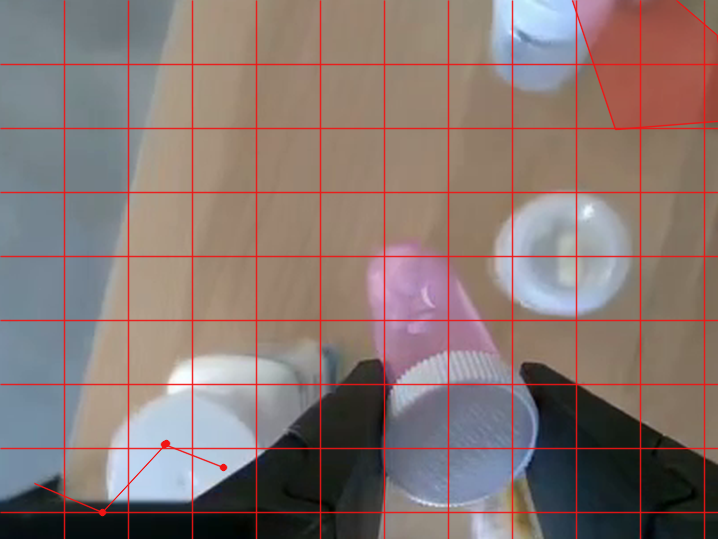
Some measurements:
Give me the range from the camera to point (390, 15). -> 0.207m.
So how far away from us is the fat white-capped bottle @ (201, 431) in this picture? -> 0.129m.
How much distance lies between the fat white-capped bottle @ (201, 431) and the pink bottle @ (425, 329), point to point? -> 0.058m.
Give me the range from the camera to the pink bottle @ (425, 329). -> 0.105m.
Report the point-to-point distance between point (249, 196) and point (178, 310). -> 0.050m.
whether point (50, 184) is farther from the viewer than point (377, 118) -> Yep.
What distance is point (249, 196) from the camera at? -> 0.216m.
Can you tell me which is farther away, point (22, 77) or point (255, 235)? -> Point (22, 77).
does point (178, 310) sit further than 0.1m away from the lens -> Yep.
